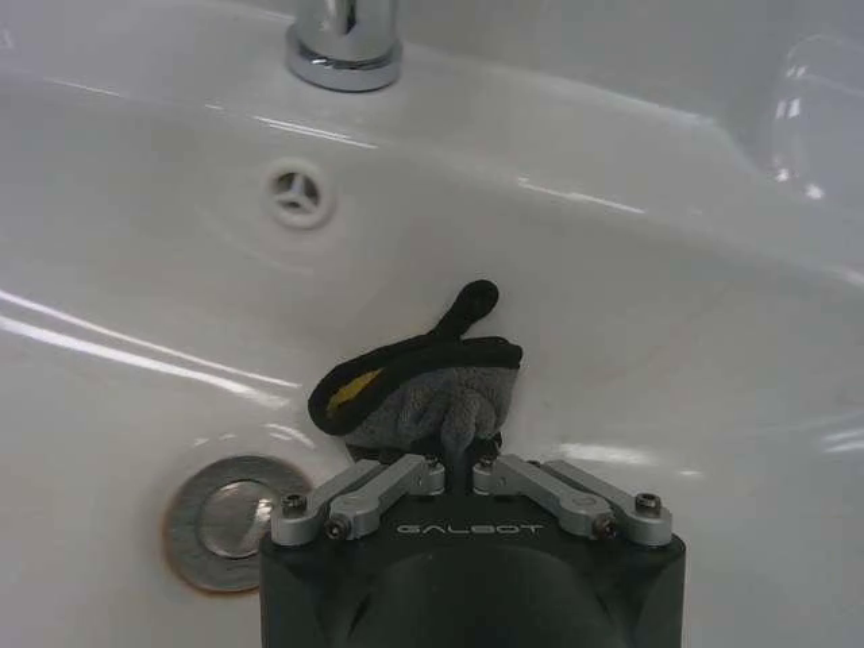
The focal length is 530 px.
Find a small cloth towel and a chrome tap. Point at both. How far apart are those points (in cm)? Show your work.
Small cloth towel: at (429, 394), depth: about 19.5 cm
Chrome tap: at (343, 43), depth: about 21.0 cm
Difference in the image plane: about 14.4 cm
Depth difference = 21.0 - 19.5 = 1.5 cm
Straight-line distance = sqrt(difference in the image plane^2 + depth difference^2) = sqrt(14.4^2 + 1.5^2) = 14.5 cm
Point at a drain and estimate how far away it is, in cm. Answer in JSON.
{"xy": [218, 519], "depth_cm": 22.1}
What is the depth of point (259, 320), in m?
0.242
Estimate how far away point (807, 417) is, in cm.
20.8
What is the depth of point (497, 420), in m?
0.201
